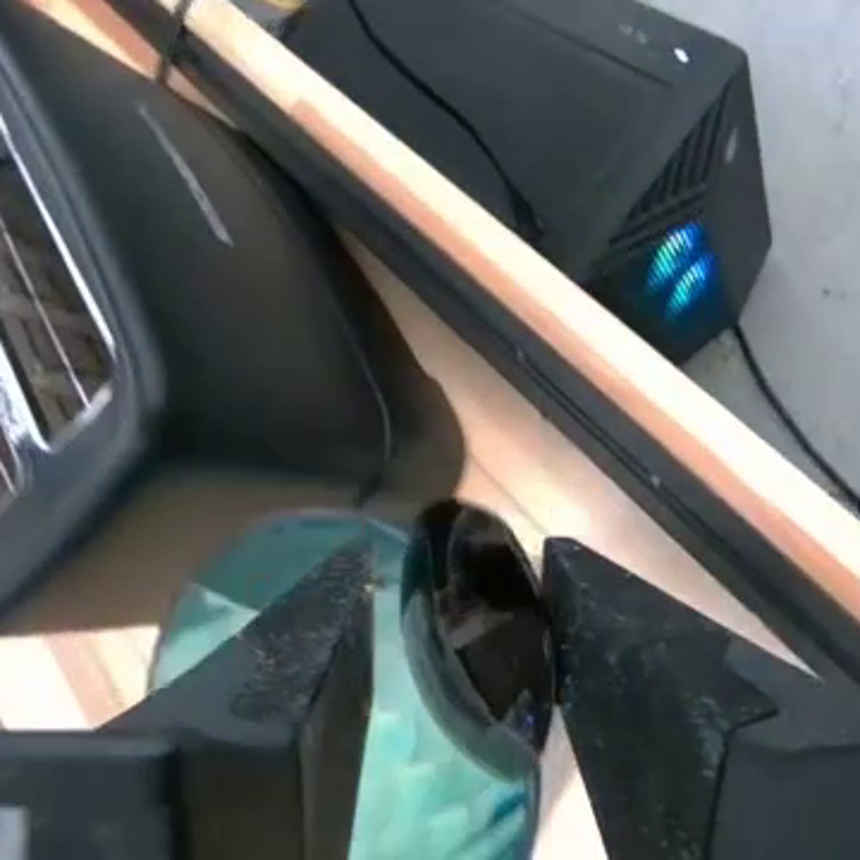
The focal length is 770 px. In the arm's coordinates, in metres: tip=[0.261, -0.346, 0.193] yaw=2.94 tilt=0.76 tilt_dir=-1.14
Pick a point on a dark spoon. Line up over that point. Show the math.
Dark spoon: pixel (464, 603)
Spot straight below the gripper: (466, 565)
Offset right in the image ≈ 0.001 m
Offset up in the image ≈ -0.005 m
Image right, in the arm's axes = (cos(yaw), sin(yaw)) = (cos(2.94), sin(2.94)) = (-0.980, 0.200)
Image up, in the arm's axes = (-sin(yaw), cos(yaw)) = (-0.200, -0.980)
Move = offset right * image right + offset up * image up = 0.001 * (-0.980, 0.200) + (-0.005) * (-0.200, -0.980) = (0.000, 0.005) m
Target = tip + move = (0.261, -0.346) + (0.000, 0.005) = (0.261, -0.341) m
Length of the move = sqrt(0.000^2 + 0.005^2) = 0.005 m
Lined up already (within 0.02 m)? 0.005 < 0.02, so yes
